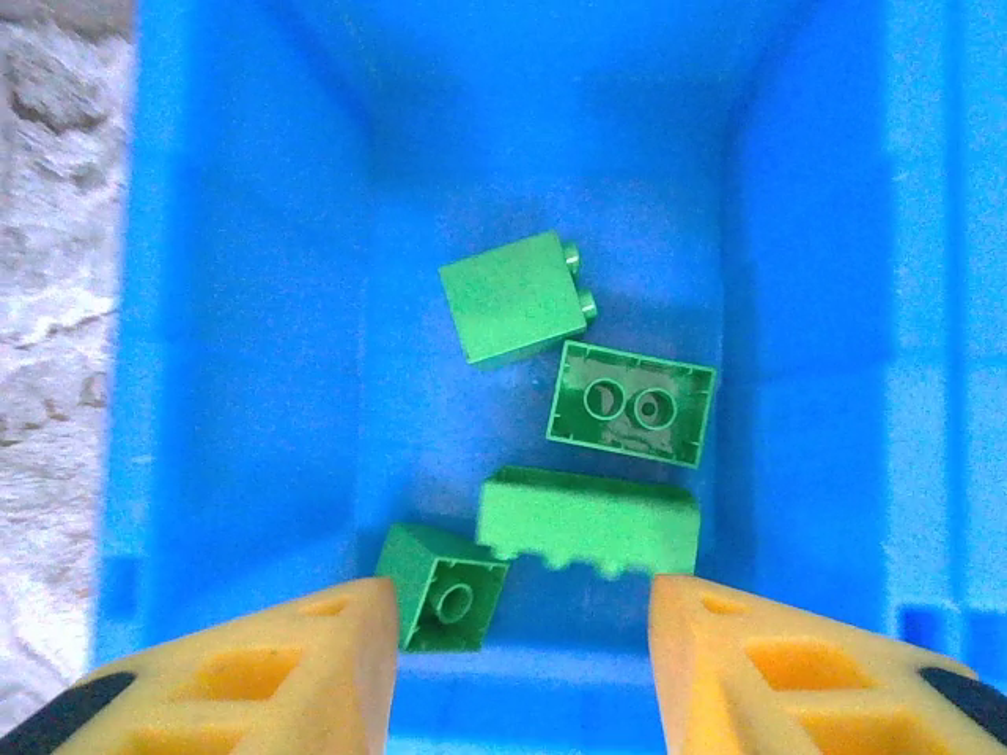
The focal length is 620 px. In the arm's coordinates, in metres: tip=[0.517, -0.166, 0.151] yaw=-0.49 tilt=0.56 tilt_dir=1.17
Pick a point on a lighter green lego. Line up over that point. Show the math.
Lighter green lego: pixel (515, 302)
Where the gripper would land: (537, 532)
Offset right in the image ≈ -0.007 m
Offset up in the image ≈ 0.068 m
Image right, in the arm's axes = (cos(yaw), sin(yaw)) = (cos(-0.49), sin(-0.49)) = (0.882, -0.471)
Image up, in the arm's axes = (-sin(yaw), cos(yaw)) = (0.471, 0.882)
Move = offset right × image right + offset up × image up = -0.007 × (0.882, -0.471) + 0.068 × (0.471, 0.882) = (0.026, 0.063) m
New position = tip + move = (0.517, -0.166) + (0.026, 0.063) = (0.543, -0.103) m
Distance to move = √(0.026² + 0.063²) = 0.068 m
Lined up already (within 0.02 m)? 0.068 ≥ 0.02, so no
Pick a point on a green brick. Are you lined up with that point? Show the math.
Green brick: pixel (617, 526)
Where the gripper would land: (537, 532)
Offset right in the image ≈ 0.023 m
Offset up in the image ≈ 0.002 m
Image right, in the arm's axes = (cos(yaw), sin(yaw)) = (cos(-0.49), sin(-0.49)) = (0.882, -0.471)
Image up, in the arm's axes = (-sin(yaw), cos(yaw)) = (0.471, 0.882)
Move = offset right × image right + offset up × image up = 0.023 × (0.882, -0.471) + 0.002 × (0.471, 0.882) = (0.021, -0.009) m
New position = tip + move = (0.517, -0.166) + (0.021, -0.009) = (0.538, -0.175) m
Distance to move = √(0.021² + (-0.009)²) = 0.023 m
Lined up (within 0.02 m)? 0.023 ≥ 0.02, so no
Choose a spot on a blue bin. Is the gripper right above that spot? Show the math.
Blue bin: pixel (771, 173)
Where the gripper would land: (537, 532)
Offset right in the image ≈ 0.067 m
Offset up in the image ≈ 0.100 m
Image right, in the arm's axes = (cos(yaw), sin(yaw)) = (cos(-0.49), sin(-0.49)) = (0.882, -0.471)
Image up, in the arm's axes = (-sin(yaw), cos(yaw)) = (0.471, 0.882)
Move = offset right × image right + offset up × image up = 0.067 × (0.882, -0.471) + 0.100 × (0.471, 0.882) = (0.106, 0.057) m
New position = tip + move = (0.517, -0.166) + (0.106, 0.057) = (0.623, -0.109) m
Distance to move = √(0.106² + 0.057²) = 0.120 m
Lined up (within 0.02 m)? 0.120 ≥ 0.02, so no
